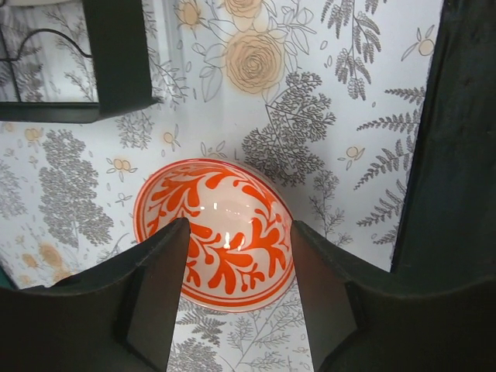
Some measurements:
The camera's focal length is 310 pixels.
Query: From the fingertips, how far forward (along the gripper axis) is the red-orange patterned bowl @ 217,232, in millimetres?
Result: 43
Query: Is the red-orange patterned bowl @ 217,232 on the left or right of the gripper as seen in the photo?
Result: left
